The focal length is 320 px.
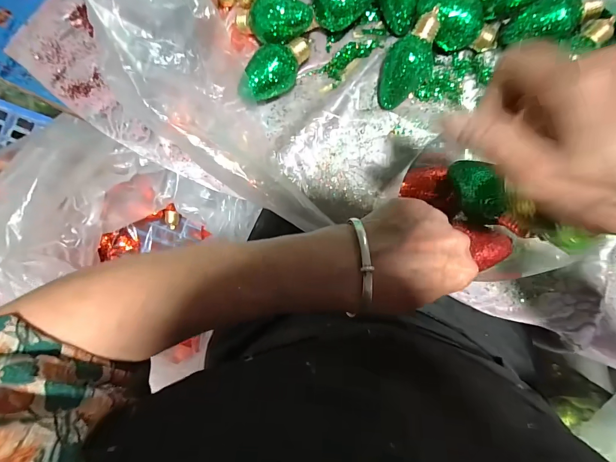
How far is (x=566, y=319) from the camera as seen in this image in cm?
33.9

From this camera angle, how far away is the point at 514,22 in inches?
14.44

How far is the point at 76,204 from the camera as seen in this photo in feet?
1.714

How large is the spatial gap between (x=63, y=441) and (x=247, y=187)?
238 mm

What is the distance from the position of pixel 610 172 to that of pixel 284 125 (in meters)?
0.322

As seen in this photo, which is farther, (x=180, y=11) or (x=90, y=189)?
(x=90, y=189)

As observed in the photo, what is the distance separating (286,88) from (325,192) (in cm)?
13.1

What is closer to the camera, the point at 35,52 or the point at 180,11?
the point at 180,11

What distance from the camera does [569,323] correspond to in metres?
0.340

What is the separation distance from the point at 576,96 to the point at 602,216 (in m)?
0.051

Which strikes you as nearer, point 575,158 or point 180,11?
point 575,158

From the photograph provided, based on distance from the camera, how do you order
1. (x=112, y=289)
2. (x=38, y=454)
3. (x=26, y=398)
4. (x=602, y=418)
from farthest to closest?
(x=602, y=418) > (x=112, y=289) > (x=26, y=398) > (x=38, y=454)

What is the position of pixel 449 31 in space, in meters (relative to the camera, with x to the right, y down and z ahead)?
(0.157, -0.221, 0.354)

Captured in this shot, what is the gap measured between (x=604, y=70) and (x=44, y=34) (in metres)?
0.570

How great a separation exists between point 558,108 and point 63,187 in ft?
2.017

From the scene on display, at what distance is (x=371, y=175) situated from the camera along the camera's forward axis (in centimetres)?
38.5

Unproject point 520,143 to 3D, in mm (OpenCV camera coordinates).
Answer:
(98, -40, 147)

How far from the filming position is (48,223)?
1.694 feet

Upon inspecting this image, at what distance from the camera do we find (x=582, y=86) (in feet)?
0.425

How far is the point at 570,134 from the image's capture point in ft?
0.436

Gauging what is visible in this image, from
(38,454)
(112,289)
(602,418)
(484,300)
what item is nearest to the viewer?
(38,454)

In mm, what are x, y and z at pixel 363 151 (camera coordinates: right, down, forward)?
(67, -96, 386)

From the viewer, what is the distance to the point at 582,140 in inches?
5.12
